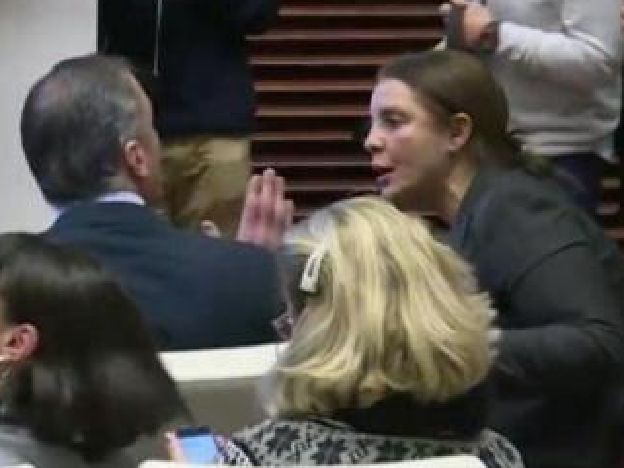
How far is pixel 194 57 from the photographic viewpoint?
11417 millimetres

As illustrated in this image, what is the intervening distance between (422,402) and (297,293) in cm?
36

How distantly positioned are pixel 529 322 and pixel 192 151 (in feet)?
13.3

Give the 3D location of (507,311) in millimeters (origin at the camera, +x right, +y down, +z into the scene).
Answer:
(311, 122, 7608)

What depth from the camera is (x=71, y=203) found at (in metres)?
7.91

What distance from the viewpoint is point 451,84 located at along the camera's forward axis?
819cm

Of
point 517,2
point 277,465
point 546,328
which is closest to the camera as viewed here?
point 277,465

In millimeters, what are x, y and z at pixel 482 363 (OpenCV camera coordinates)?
(212, 161, 5953)

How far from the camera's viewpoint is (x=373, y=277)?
6008mm

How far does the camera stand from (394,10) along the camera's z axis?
14867mm

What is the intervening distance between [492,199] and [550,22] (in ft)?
7.83

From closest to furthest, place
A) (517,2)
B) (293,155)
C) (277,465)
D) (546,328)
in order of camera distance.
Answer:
(277,465), (546,328), (517,2), (293,155)

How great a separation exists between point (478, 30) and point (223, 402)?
2948 mm

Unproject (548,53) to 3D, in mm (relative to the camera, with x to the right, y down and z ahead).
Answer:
(483, -368, 9755)

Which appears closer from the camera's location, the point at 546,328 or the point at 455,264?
the point at 455,264

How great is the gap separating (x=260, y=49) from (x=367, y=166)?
492 millimetres

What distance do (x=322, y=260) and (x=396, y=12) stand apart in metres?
8.84

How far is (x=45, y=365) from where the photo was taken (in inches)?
233

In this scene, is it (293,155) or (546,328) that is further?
(293,155)

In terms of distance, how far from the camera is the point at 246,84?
11.6 m

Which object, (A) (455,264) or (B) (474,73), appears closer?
(A) (455,264)

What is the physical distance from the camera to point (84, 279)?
605cm

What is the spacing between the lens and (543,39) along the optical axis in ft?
32.1
